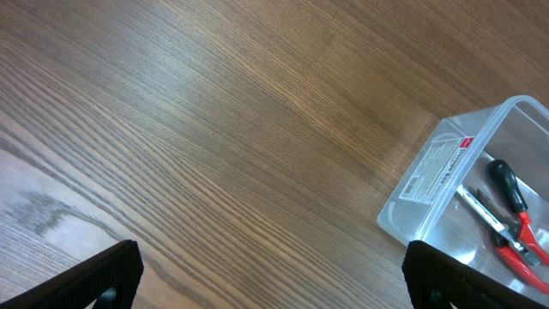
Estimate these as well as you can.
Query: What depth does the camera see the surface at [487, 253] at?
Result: 14.1 inches, roughly.
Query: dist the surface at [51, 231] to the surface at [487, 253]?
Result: They're about 20.5 inches apart.
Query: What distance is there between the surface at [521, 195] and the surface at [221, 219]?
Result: Looks like 14.6 inches.
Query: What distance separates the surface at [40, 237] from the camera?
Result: 11.5 inches from the camera.
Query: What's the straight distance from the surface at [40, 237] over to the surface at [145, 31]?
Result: Just about 9.7 inches.
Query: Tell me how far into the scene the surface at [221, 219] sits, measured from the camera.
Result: Somewhere near 12.4 inches.
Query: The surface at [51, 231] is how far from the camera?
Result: Estimated at 11.5 inches.
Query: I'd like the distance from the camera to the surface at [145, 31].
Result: About 11.9 inches from the camera.
